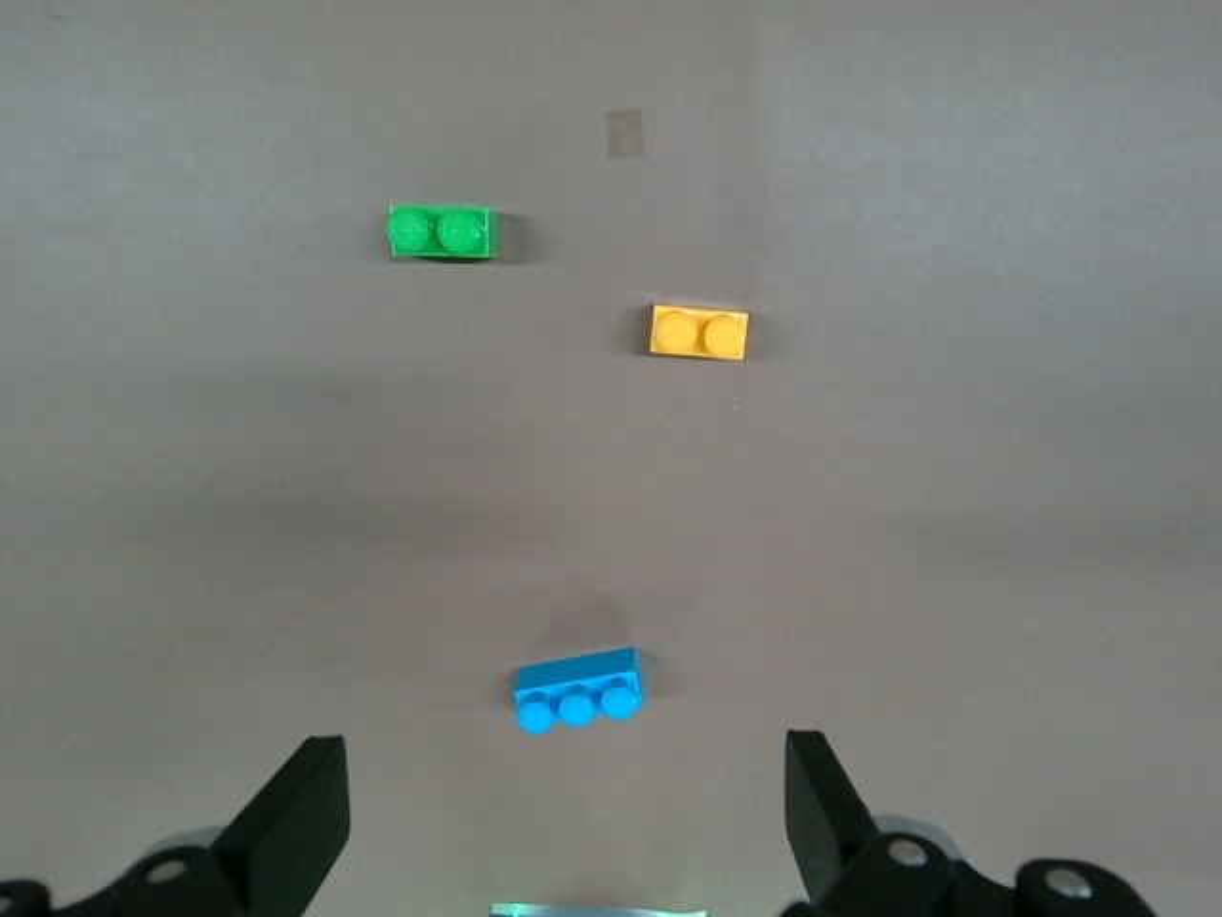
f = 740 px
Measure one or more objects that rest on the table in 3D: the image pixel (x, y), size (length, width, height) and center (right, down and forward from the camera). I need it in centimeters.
- green toy brick: [451, 232], [6.3, 2.9, 4.7], [-10.7, -14.8, 48.7] cm
- yellow toy brick: [676, 329], [6.1, 3.1, 4.8], [5.8, -8.6, 50.0] cm
- blue toy brick: [571, 690], [9.4, 3.6, 4.9], [-2.3, 17.3, 56.7] cm

